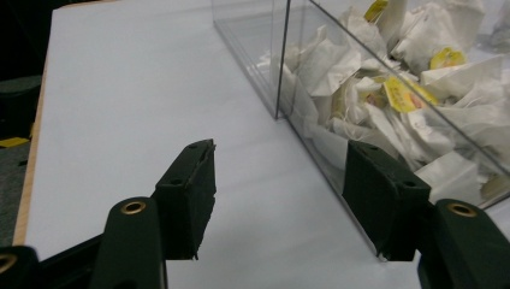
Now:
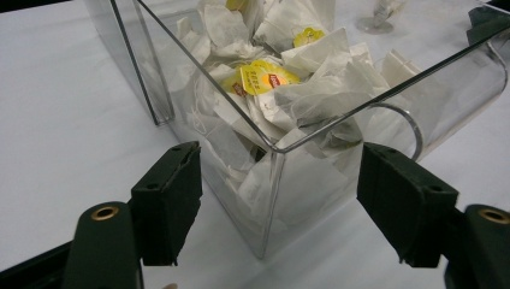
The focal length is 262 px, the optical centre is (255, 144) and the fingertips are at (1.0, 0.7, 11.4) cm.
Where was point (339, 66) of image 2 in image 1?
[491, 95]
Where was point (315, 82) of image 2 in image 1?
[473, 109]
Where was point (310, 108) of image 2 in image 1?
[468, 135]
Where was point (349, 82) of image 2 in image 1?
[507, 113]
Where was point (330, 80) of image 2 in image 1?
[487, 109]
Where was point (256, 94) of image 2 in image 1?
[403, 111]
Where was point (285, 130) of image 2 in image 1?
[436, 151]
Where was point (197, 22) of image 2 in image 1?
[335, 31]
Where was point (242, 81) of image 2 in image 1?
[388, 96]
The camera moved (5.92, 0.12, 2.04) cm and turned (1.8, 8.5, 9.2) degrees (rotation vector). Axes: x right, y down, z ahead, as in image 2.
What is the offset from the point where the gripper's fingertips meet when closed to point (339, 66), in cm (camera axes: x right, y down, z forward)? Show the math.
Same point in image 1: (491, 95)
Lens distortion: small
With the camera's turn undone = (491, 95) rotated by (-1.8, -8.5, -9.2) degrees = (419, 78)
Disparity in x = 419 − 339 = 80 px
Pixels from centre = 419 − 255 = 164 px
Depth = (focal length × move right − pixels from centre × move ahead) / disparity = (262 × 5.92 − 164 × 2.04) / 80 = (1551.04 − 334.56) / 80 = 1216.48 / 80 = 15.2 cm
Right of the camera = (x − centre x) × depth / focal length = (339 − 255) × 15.2 / 262 = 4.9 cm
Down from the camera = (y − centre y) × depth / focal length = (66 − 144) × 15.2 / 262 = -4.5 cm
Offset = (right, down, depth) − fingertips = (4.9, -4.5, 15.2) − (1.0, 0.7, 11.4) = (3.9, -5.2, 3.8) cm
Between the fingers? no
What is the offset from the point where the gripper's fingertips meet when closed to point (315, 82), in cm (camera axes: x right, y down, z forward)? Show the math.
Same point in image 1: (473, 109)
Lens distortion: small
With the camera's turn undone = (473, 109) rotated by (-1.8, -8.5, -9.2) degrees = (407, 92)
Disparity in x = 407 − 315 = 92 px
Pixels from centre = 407 − 255 = 152 px
Depth = (focal length × move right − pixels from centre × move ahead) / disparity = (262 × 5.92 − 152 × 2.04) / 92 = (1551.04 − 310.08) / 92 = 1240.96 / 92 = 13.5 cm
Right of the camera = (x − centre x) × depth / focal length = (315 − 255) × 13.5 / 262 = 3.1 cm
Down from the camera = (y − centre y) × depth / focal length = (82 − 144) × 13.5 / 262 = -3.2 cm
Offset = (right, down, depth) − fingertips = (3.1, -3.2, 13.5) − (1.0, 0.7, 11.4) = (2.1, -3.9, 2.1) cm
Between the fingers? no
